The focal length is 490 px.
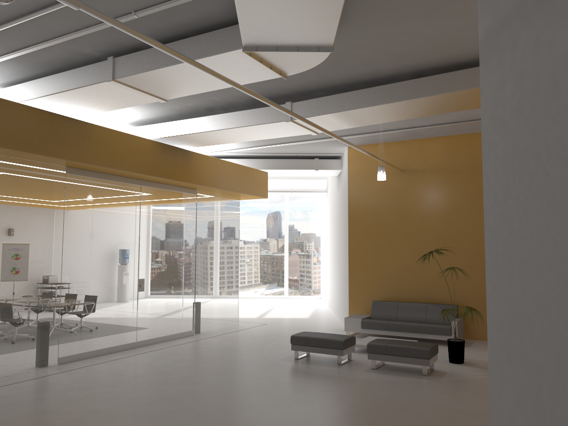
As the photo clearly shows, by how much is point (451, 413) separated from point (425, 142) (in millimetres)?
7034

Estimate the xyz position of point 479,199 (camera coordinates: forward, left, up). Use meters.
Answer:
(10.68, -4.25, 0.30)

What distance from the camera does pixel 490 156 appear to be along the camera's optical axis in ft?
13.0

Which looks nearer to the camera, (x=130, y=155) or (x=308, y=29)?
(x=308, y=29)

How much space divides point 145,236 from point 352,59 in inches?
216

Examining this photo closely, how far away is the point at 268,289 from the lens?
20.0m

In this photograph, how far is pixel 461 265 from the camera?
1077cm

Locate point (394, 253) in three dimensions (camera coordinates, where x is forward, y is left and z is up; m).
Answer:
(11.52, -2.58, -0.94)

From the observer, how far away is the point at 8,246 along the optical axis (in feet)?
24.3

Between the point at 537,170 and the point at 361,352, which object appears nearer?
the point at 537,170

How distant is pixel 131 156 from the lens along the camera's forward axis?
8.93 m

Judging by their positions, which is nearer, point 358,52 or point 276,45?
point 276,45

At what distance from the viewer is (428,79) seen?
7.01 metres

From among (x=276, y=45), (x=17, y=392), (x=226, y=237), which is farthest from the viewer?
(x=226, y=237)

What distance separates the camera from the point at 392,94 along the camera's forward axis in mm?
7255

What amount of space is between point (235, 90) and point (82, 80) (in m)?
2.36

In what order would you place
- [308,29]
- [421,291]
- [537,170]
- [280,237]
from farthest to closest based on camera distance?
[280,237]
[421,291]
[308,29]
[537,170]

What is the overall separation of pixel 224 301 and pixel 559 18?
1016cm

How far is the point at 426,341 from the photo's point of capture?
34.0 ft

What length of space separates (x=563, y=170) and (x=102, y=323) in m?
8.04

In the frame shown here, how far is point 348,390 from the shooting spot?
21.7 ft

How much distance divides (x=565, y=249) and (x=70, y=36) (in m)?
5.79

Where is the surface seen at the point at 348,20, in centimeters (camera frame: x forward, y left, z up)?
(565, -74, 221)
